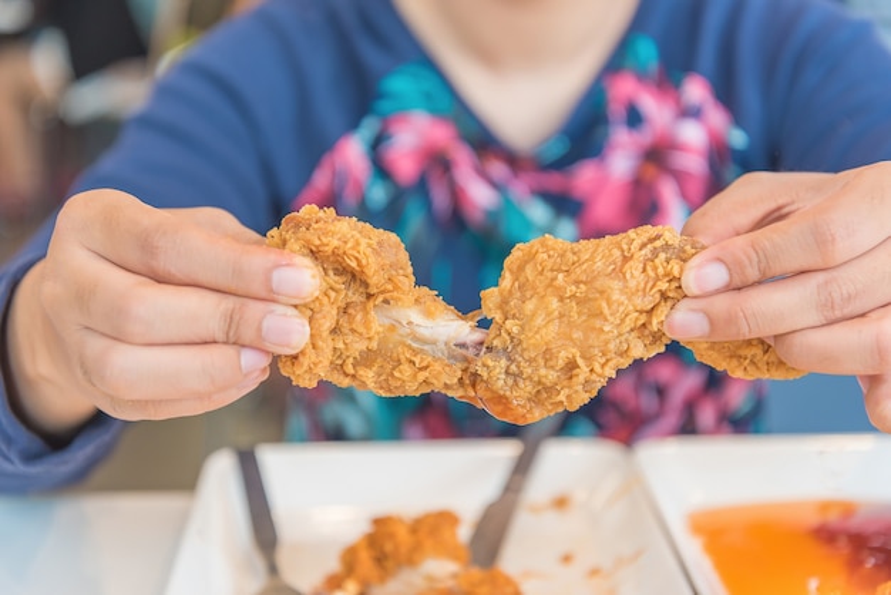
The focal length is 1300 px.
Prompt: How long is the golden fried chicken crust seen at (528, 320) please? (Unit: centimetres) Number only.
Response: 15.1

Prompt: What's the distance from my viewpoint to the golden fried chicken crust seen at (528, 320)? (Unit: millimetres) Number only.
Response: 384

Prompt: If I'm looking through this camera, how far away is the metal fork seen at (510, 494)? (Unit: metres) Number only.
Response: 0.493

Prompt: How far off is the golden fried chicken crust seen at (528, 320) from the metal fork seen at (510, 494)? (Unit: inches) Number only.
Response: 5.1

